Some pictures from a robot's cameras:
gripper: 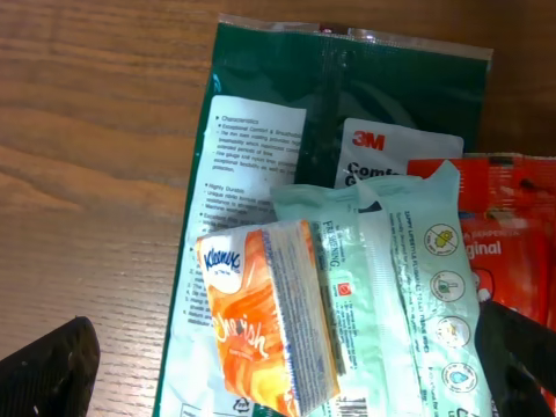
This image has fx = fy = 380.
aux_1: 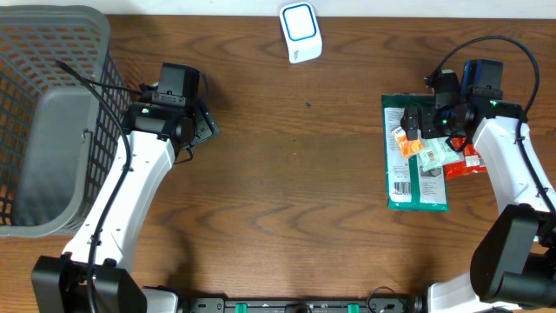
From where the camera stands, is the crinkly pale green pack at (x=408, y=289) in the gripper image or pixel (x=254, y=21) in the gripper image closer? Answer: the crinkly pale green pack at (x=408, y=289) in the gripper image
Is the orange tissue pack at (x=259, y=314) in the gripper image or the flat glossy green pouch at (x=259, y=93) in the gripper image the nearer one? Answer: the orange tissue pack
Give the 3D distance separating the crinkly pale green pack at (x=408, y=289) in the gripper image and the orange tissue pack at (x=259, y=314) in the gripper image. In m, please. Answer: about 0.062 m
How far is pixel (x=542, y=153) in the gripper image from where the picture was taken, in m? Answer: about 0.189 m
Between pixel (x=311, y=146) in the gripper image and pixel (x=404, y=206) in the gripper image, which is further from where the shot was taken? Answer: pixel (x=311, y=146) in the gripper image
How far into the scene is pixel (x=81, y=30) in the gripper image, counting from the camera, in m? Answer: about 0.203 m
